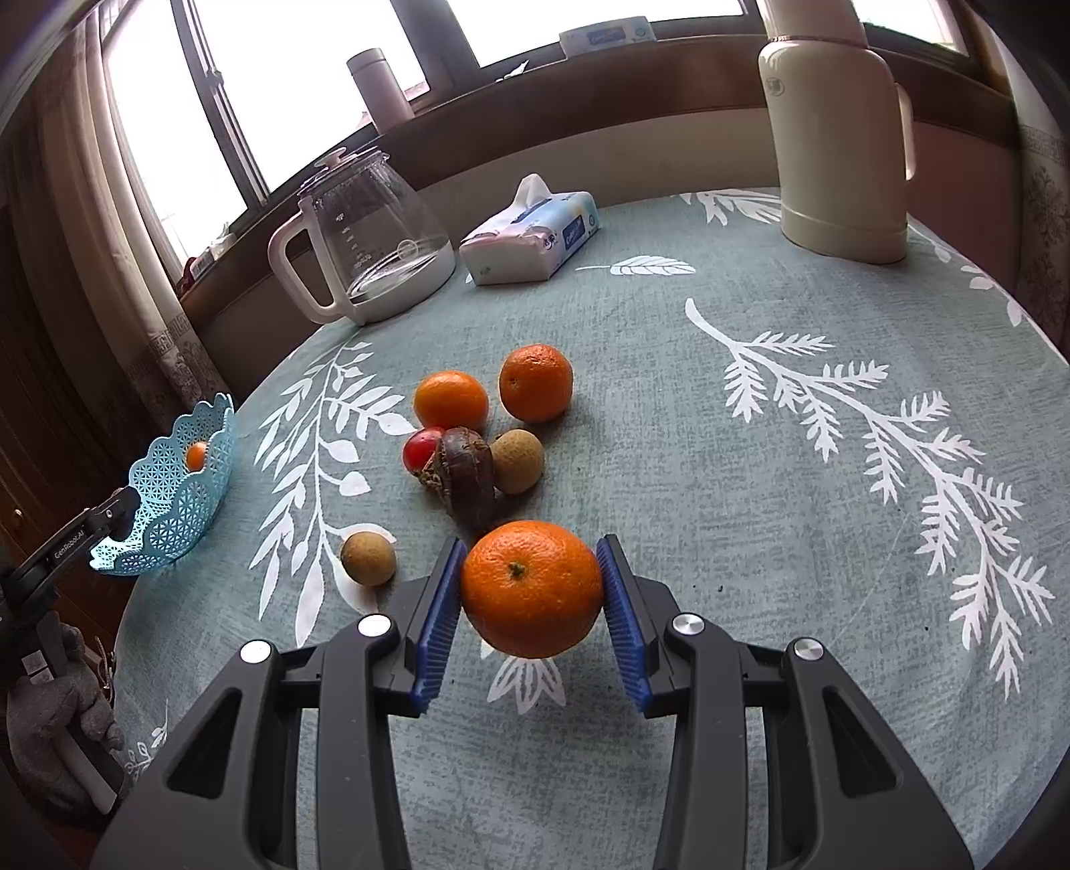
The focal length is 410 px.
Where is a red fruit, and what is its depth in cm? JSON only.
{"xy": [422, 447], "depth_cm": 19.4}
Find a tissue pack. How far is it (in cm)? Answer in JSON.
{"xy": [529, 236], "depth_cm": 32.0}
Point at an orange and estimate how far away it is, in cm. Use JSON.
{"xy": [531, 587], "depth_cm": 9.5}
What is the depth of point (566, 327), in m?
0.263
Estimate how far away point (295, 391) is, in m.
0.363
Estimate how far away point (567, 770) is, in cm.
9.6
